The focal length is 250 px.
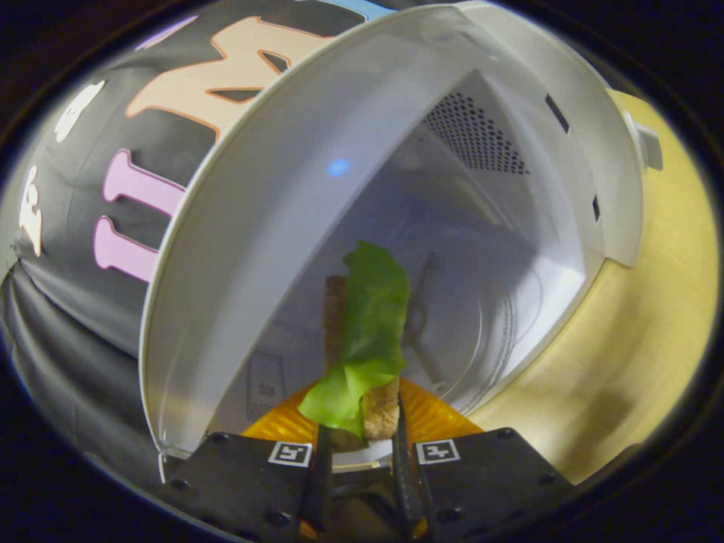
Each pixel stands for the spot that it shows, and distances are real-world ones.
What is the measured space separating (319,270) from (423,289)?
5.07 inches

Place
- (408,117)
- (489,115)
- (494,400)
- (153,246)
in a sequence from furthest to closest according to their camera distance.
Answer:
(153,246), (494,400), (489,115), (408,117)

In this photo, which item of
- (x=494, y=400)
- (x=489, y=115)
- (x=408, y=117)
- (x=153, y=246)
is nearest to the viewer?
(x=408, y=117)

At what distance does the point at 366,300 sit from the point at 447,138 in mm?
117

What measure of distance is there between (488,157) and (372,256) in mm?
93

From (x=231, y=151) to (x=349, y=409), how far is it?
10.4 cm

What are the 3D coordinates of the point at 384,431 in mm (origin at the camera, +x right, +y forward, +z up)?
(10, 79, -75)

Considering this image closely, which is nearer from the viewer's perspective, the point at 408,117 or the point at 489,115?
the point at 408,117

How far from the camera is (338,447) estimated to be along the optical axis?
0.079m

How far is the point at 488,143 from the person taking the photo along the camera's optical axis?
95mm

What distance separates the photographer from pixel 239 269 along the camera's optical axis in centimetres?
4.7

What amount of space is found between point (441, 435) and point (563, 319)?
158 mm

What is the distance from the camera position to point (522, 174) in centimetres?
10.0

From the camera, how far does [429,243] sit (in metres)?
0.292

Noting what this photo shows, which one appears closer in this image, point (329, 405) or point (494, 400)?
point (329, 405)

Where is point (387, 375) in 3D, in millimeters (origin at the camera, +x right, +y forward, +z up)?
(11, 93, -49)

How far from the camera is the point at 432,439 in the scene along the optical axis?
0.225 ft

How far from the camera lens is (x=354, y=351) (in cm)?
9.8

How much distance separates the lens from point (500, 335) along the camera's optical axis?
183mm

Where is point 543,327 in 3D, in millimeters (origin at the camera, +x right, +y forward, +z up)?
(148, 151, -51)

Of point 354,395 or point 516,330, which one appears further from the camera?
point 516,330

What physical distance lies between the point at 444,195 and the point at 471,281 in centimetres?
10.1

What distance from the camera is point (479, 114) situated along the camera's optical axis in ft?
0.252
